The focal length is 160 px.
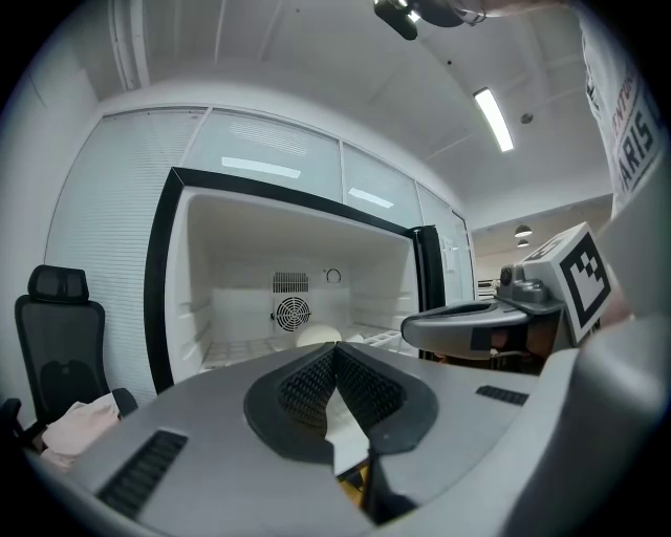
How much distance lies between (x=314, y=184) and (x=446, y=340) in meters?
1.103

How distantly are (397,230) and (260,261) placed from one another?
287 millimetres

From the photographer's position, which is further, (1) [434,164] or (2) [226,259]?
(1) [434,164]

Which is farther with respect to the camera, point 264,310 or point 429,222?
point 429,222

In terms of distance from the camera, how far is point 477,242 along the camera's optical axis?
2.586 m

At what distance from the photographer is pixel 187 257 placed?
0.401 ft

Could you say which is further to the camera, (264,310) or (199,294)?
(264,310)

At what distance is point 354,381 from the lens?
3.22 inches

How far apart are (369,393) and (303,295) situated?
0.312 metres

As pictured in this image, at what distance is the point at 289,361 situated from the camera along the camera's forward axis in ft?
0.256

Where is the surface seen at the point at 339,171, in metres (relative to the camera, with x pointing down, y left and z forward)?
(-0.732, -0.032, 1.114)

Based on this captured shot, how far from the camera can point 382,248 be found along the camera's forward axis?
32.2cm

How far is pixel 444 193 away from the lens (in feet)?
7.163

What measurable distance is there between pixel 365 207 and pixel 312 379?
125.3 cm

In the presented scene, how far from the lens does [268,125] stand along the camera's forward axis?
881 millimetres

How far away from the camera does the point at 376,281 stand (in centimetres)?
36.4

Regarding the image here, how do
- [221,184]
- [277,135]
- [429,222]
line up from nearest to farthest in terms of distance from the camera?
[221,184], [277,135], [429,222]

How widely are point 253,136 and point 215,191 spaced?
3.740ft

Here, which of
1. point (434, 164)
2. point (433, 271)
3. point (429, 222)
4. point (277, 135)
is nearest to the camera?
point (433, 271)

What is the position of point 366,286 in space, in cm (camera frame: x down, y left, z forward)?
(5.2, -7.9, 39.1)

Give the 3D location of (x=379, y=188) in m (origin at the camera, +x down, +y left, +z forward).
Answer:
(-0.703, -0.395, 1.313)

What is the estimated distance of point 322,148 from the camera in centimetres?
107.7

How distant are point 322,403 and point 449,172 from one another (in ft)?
10.887
